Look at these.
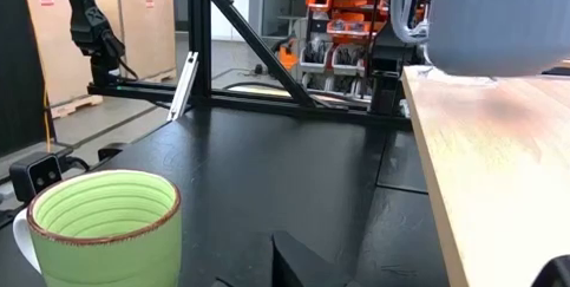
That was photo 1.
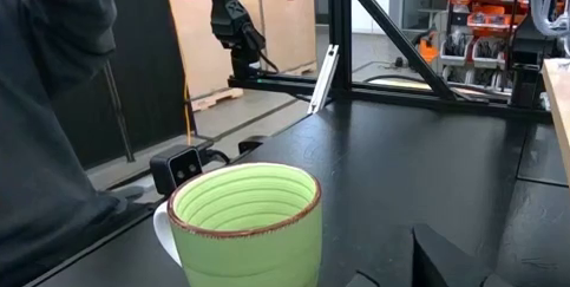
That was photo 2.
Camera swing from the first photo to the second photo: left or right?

left

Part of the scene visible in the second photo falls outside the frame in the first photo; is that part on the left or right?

left

